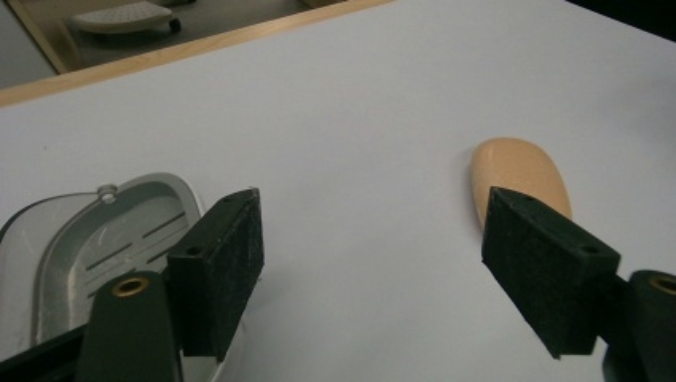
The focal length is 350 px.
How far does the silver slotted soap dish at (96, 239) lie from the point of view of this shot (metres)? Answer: 0.183
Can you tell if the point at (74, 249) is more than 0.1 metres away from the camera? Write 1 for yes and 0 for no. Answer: 1
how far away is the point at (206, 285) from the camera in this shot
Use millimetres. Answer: 67
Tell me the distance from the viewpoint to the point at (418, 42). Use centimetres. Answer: 37.7
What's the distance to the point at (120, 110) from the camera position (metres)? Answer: 0.304
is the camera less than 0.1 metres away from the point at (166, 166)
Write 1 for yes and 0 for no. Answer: 0
